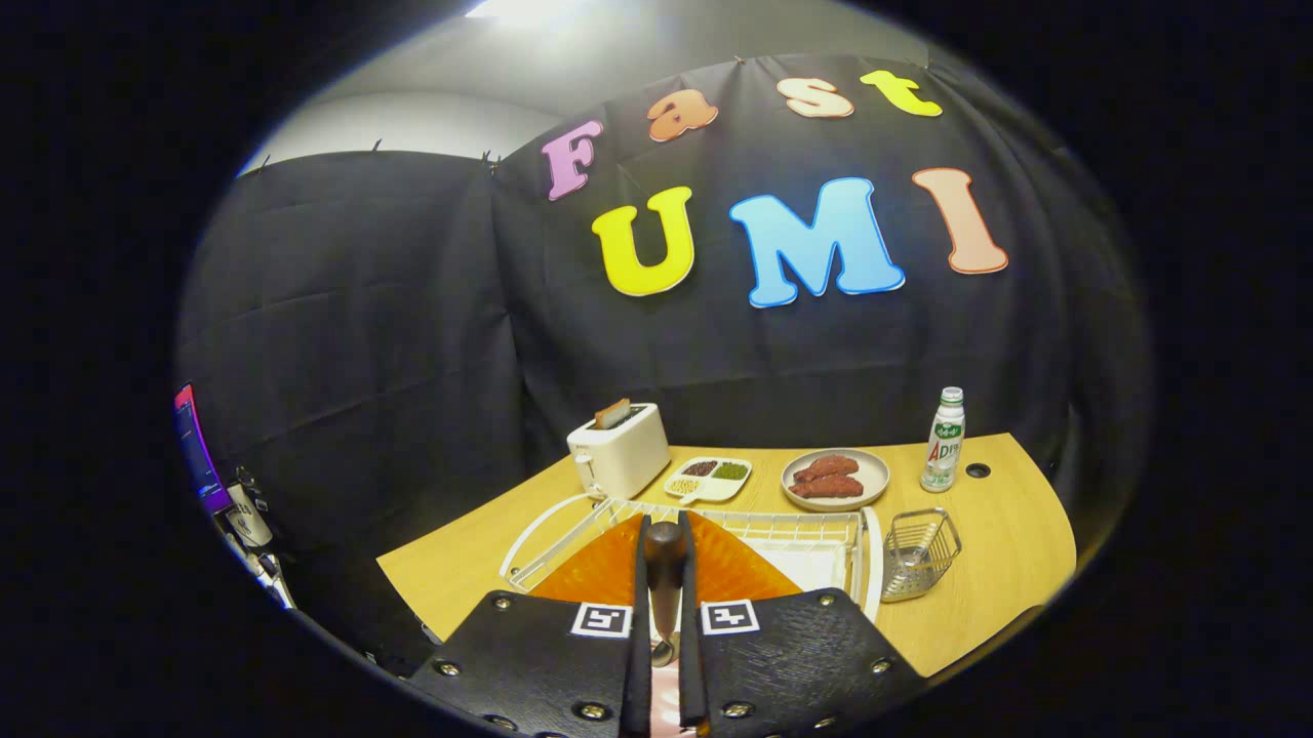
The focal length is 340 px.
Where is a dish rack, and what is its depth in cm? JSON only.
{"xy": [818, 544], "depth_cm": 37.5}
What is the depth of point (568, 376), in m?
1.028
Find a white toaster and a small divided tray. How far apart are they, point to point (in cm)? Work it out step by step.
White toaster: at (622, 454), depth ~ 59.8 cm
Small divided tray: at (694, 485), depth ~ 62.6 cm
Difference across the image ~ 15.7 cm
Depth difference = 62.6 - 59.8 = 2.8 cm
Straight-line distance = sqrt(difference across the image**2 + depth difference**2) = sqrt(15.7**2 + 2.8**2) = 15.9 cm
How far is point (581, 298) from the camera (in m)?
0.950
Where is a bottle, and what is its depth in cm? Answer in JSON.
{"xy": [950, 416], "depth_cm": 36.5}
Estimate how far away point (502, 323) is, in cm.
103.4
